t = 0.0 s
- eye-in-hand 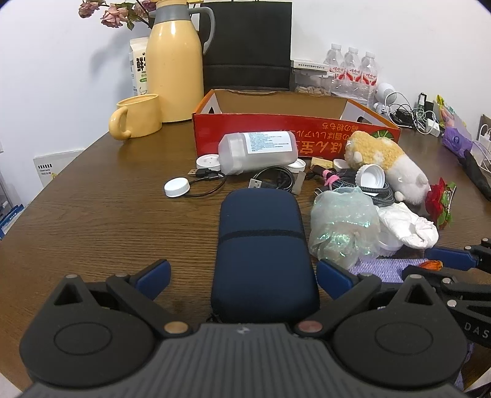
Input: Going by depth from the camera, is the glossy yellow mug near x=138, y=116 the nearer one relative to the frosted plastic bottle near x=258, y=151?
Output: No
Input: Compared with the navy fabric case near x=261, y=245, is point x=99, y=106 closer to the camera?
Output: No
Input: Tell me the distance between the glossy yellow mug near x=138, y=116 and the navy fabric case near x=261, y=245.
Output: Around 38.6 cm
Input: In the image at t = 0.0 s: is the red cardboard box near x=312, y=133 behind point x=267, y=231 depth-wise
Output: Yes
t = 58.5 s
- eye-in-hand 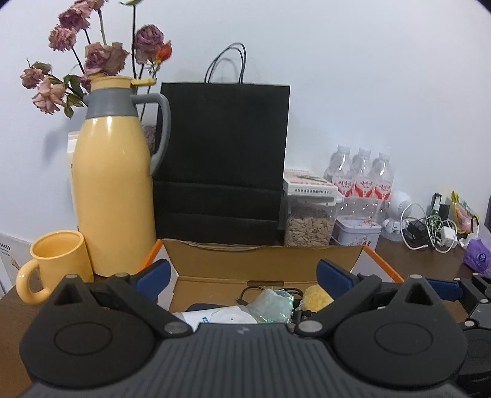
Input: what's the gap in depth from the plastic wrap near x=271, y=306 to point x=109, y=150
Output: Around 4.6 cm
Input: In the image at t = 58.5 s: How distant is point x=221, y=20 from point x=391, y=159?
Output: Around 57.9 cm
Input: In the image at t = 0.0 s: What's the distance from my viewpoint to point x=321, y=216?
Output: Around 17.1 cm
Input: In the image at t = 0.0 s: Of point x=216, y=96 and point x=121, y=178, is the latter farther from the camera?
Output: No
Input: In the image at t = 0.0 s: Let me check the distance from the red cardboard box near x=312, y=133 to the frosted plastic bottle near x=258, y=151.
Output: Around 10.9 cm
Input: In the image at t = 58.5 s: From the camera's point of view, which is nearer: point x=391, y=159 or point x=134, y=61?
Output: Point x=134, y=61
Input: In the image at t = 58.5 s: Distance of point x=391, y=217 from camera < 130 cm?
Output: Yes
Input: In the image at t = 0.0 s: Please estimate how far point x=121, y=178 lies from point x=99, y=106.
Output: Around 65.2 cm
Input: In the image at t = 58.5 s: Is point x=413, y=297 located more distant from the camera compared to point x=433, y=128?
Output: No
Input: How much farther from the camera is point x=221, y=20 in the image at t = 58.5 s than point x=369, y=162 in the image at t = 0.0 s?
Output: 16.7 cm
